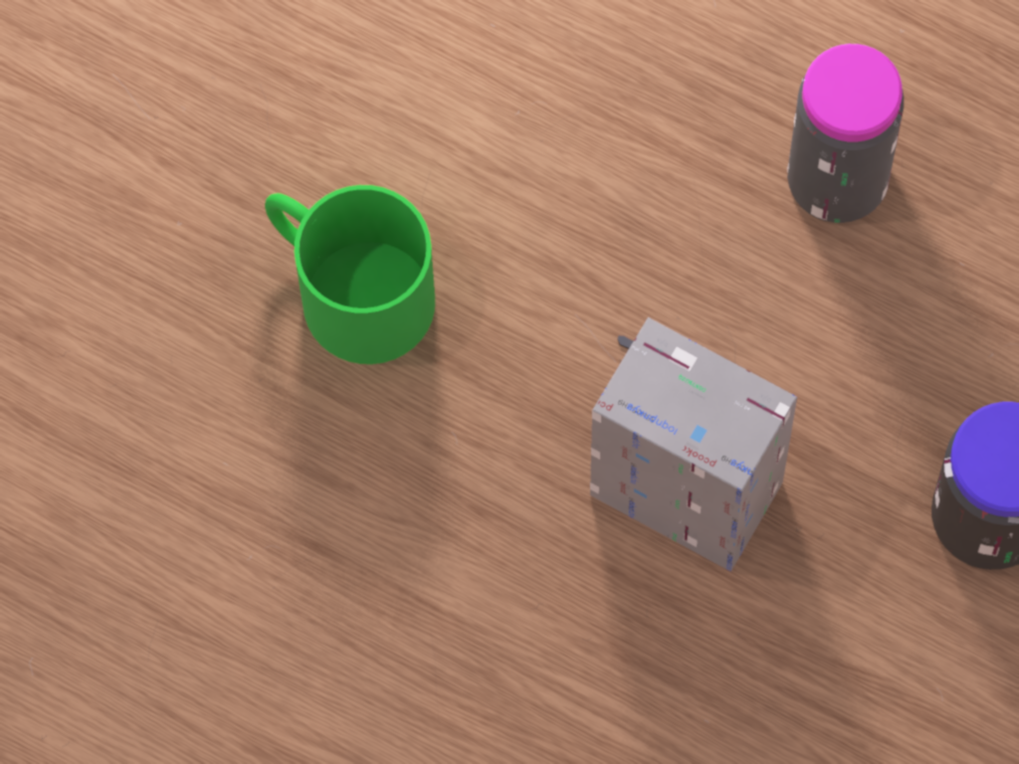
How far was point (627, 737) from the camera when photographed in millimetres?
2588

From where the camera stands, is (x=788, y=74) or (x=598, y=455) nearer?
(x=598, y=455)

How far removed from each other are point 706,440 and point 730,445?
1.5 cm

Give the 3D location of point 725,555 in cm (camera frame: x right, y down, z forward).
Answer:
(13.4, 10.7, 259.6)

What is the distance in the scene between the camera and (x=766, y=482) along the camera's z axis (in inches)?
100.74

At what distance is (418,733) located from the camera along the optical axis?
2590 mm

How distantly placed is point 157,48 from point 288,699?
448mm

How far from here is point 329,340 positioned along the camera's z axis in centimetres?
264.7

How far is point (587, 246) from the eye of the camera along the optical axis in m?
2.693

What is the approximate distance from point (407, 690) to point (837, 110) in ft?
1.456

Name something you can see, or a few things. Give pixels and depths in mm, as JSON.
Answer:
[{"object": "box", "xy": [690, 444], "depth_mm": 2473}, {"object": "mug", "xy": [360, 271], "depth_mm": 2685}]

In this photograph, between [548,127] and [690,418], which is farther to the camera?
[548,127]

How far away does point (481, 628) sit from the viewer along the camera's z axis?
261.1 centimetres

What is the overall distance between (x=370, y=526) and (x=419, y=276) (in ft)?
0.544

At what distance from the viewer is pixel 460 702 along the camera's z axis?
2596mm

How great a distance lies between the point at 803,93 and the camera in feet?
8.429

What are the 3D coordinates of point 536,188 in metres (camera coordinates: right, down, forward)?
(0.018, -0.124, 2.707)
